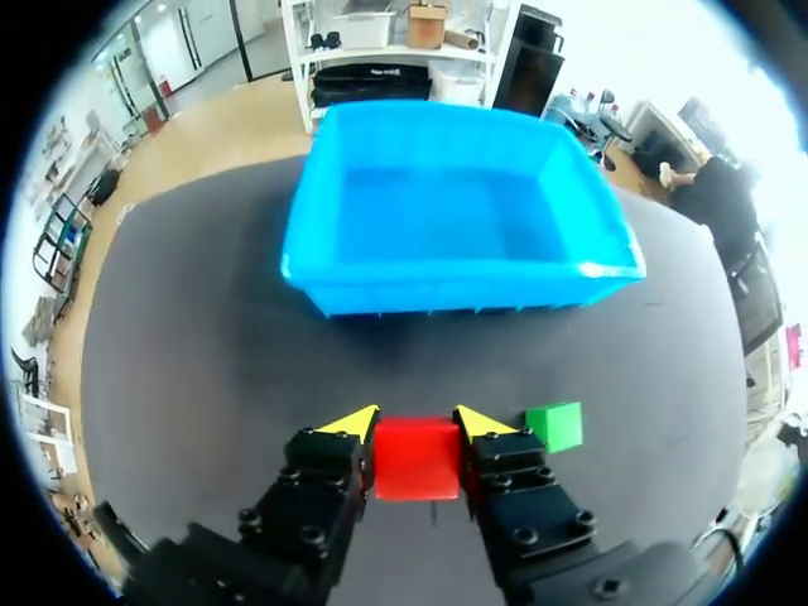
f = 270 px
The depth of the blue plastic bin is 0.21 metres.
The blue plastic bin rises 0.07 metres from the tabletop.
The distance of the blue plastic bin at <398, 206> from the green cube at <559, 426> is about 0.20 metres.
